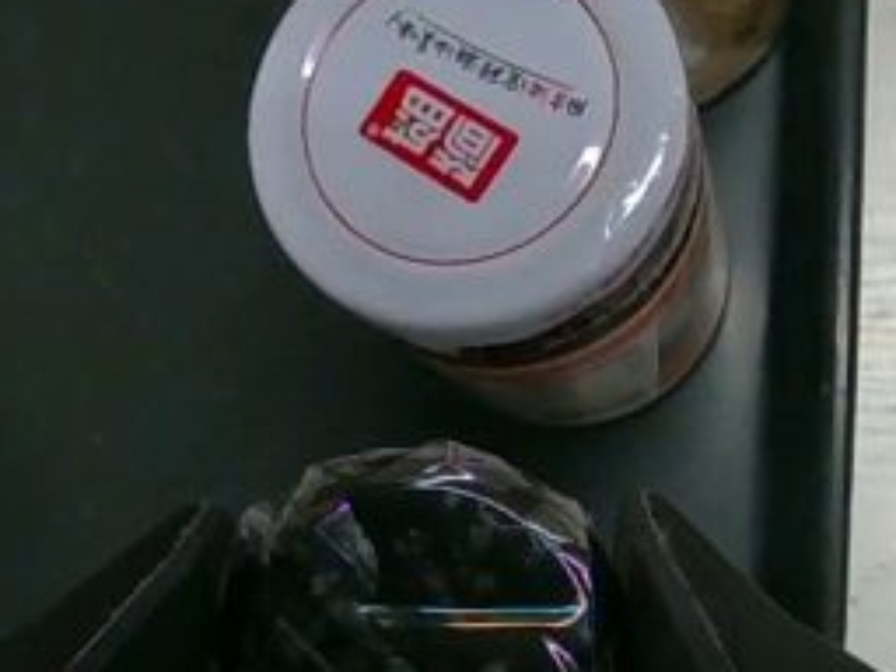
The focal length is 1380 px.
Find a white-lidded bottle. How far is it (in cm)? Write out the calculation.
Location: (474, 131)
Edges: (270, 225), (696, 125)
Size in the image = sqrt((696 - 270)^2 + (225 - 125)^2) = 438 px
Real size: about 5.9 cm
Distance = focal length * real size / size in the image = 1380 * 5.9 / 438 = 18.6 cm
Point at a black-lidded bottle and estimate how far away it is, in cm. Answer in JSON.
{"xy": [418, 659], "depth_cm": 13.0}
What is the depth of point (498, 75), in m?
0.186
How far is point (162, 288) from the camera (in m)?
0.300
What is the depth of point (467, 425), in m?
0.277
